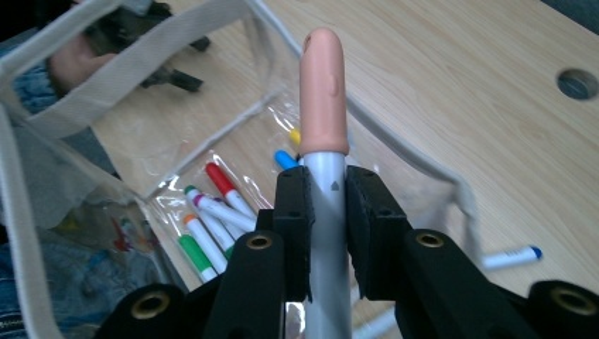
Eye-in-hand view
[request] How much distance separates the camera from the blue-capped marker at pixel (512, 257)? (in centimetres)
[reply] 30
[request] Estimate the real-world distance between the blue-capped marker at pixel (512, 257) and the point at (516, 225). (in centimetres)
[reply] 4
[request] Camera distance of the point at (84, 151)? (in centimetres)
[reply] 39
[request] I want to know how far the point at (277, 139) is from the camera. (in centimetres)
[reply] 38
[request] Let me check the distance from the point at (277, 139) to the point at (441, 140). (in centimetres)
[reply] 20
